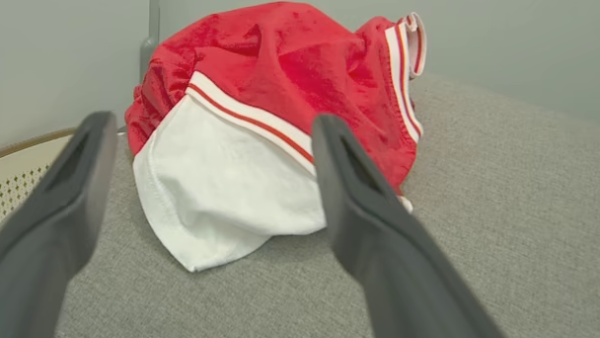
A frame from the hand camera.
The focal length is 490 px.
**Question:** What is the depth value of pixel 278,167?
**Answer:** Around 294 millimeters

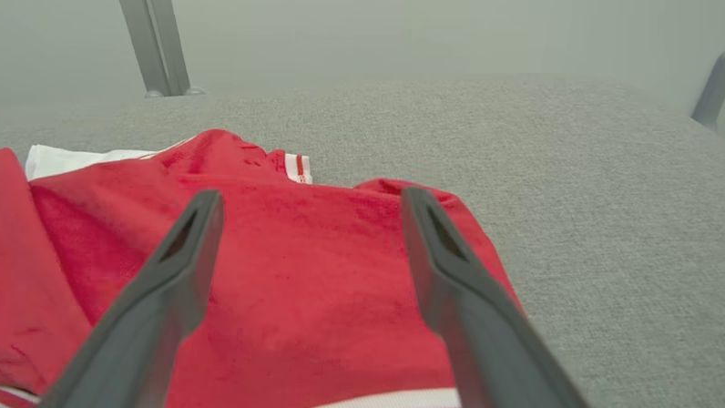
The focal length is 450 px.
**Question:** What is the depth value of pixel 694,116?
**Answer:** Around 916 millimeters

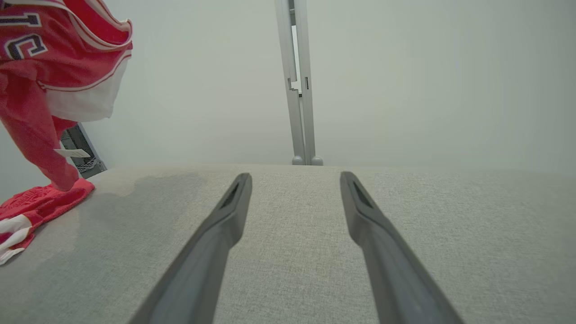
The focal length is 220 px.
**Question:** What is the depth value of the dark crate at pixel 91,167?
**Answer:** Around 1023 millimeters

